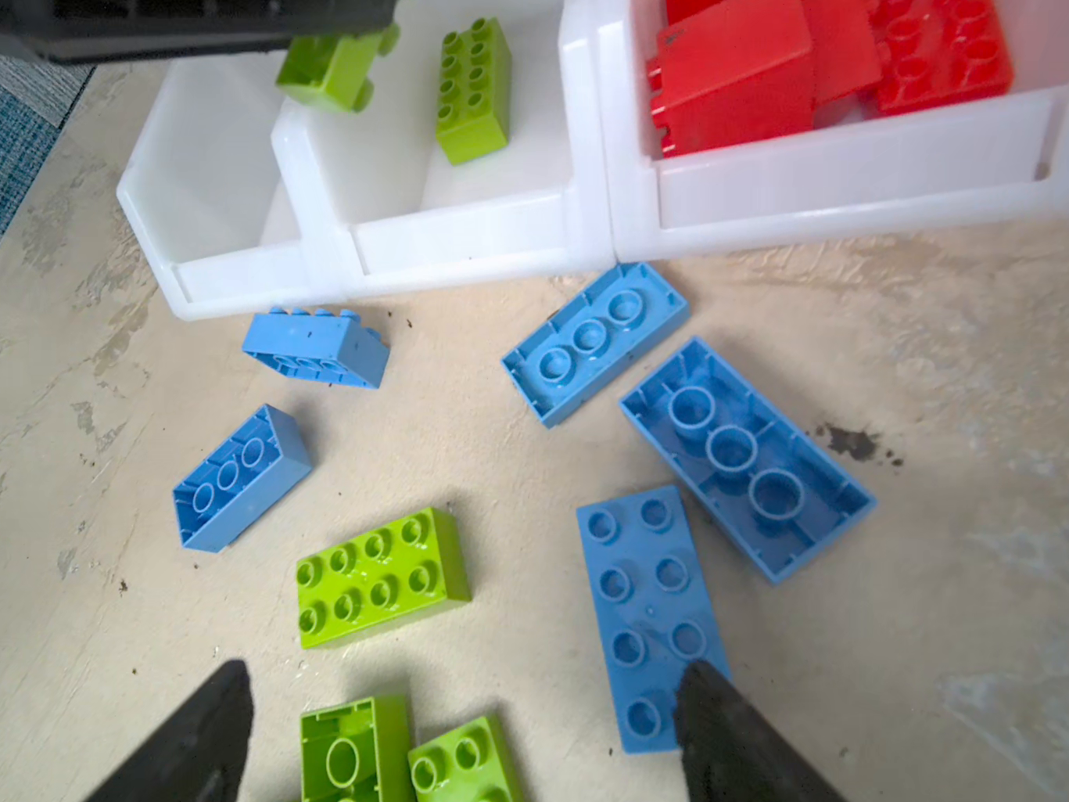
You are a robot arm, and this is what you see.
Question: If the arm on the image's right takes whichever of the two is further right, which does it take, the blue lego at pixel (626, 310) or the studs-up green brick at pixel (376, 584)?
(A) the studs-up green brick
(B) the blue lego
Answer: (B)

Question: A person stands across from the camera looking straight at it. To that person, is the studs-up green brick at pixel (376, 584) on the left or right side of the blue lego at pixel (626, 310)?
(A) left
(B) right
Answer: (B)

